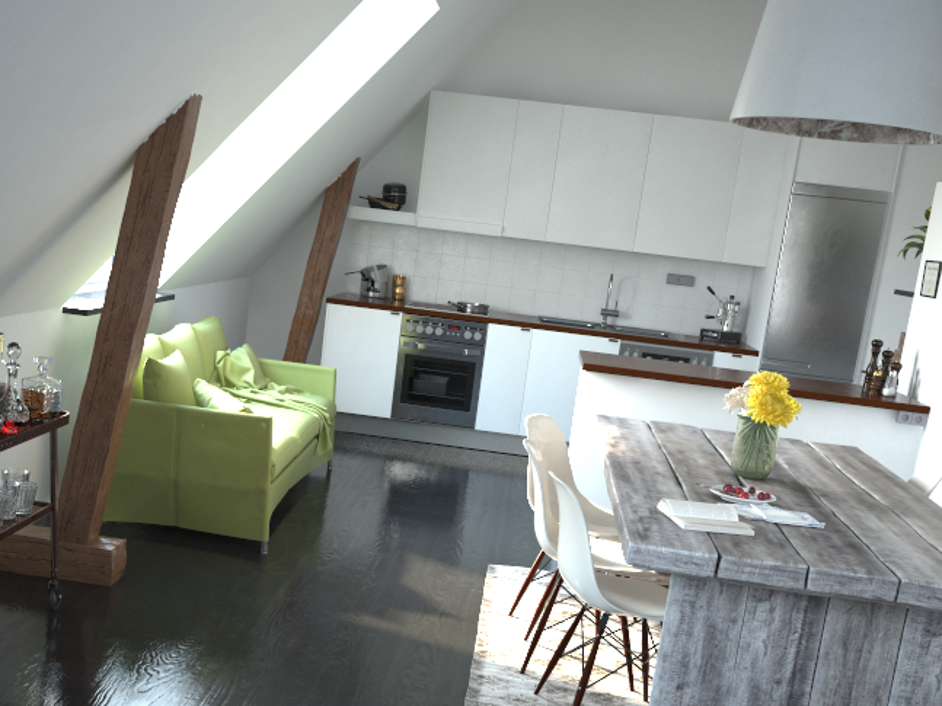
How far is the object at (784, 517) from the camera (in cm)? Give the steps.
Opposite edges: (752, 507), (824, 526)
True size: about 22.2 cm
Size in the image = sqrt((824 - 752)^2 + (526 - 507)^2) = 74 px
Focal length: about 1290 px
Distance = focal length * true size / size in the image = 1290 * 22.2 / 74 = 387.0 cm
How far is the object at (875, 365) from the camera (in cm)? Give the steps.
Opposite edges: (880, 339), (865, 396)
True size: about 29.9 cm
Size in the image = sqrt((880 - 865)^2 + (396 - 339)^2) = 59 px
Distance = focal length * true size / size in the image = 1290 * 29.9 / 59 = 653.7 cm
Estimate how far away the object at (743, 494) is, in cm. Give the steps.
Opposite edges: (713, 493), (775, 497)
True size: about 19.6 cm
Size in the image = sqrt((775 - 713)^2 + (497 - 493)^2) = 62 px
Distance = focal length * true size / size in the image = 1290 * 19.6 / 62 = 407.8 cm
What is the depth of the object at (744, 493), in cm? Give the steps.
Opposite edges: (712, 489), (772, 495)
True size: about 18.9 cm
Size in the image = sqrt((772 - 712)^2 + (495 - 489)^2) = 60 px
Distance = focal length * true size / size in the image = 1290 * 18.9 / 60 = 406.3 cm
